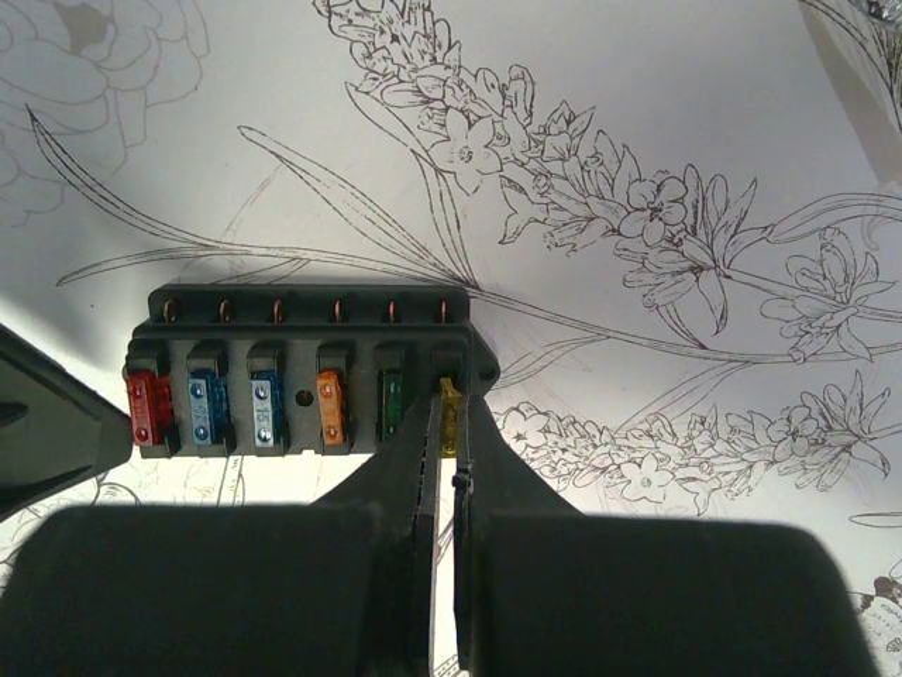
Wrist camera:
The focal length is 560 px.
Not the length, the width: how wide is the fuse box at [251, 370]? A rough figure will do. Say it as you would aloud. forty-eight millimetres
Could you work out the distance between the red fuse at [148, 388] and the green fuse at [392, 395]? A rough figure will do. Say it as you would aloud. sixty-two millimetres
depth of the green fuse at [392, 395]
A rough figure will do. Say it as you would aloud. one hundred forty-six millimetres
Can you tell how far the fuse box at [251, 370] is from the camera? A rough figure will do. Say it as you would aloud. one hundred forty-four millimetres
